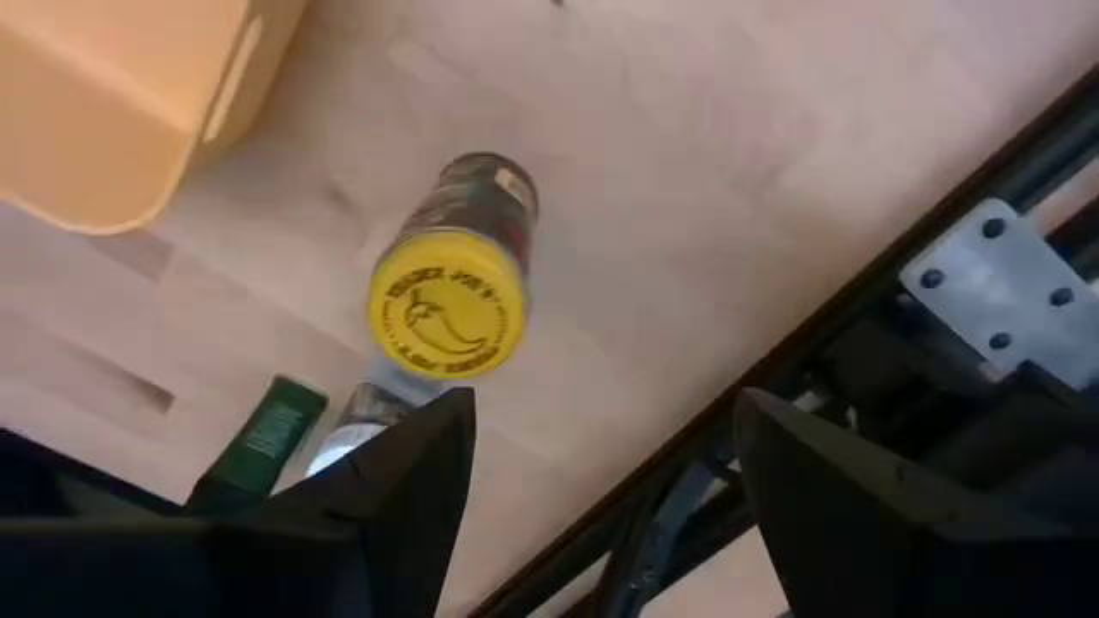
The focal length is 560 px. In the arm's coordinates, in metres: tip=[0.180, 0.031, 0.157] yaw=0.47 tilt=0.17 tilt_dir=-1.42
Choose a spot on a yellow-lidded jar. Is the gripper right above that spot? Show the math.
Yellow-lidded jar: pixel (445, 294)
Spot straight below the gripper: (597, 170)
Error right in the image ≈ -0.046 m
Error up in the image ≈ -0.007 m
Image right, in the arm's axes = (cos(yaw), sin(yaw)) = (cos(0.47), sin(0.47)) = (0.892, 0.453)
Image up, in the arm's axes = (-sin(yaw), cos(yaw)) = (-0.453, 0.892)
Move = error right · image right + error up · image up = -0.046 · (0.892, 0.453) + (-0.007) · (-0.453, 0.892) = (-0.038, -0.027) m
Goal = tip + move = (0.180, 0.031) + (-0.038, -0.027) = (0.142, 0.004) m
Distance to move = √((-0.038)² + (-0.027)²) = 0.047 m
Lined up (within 0.02 m)? 0.047 ≥ 0.02, so no
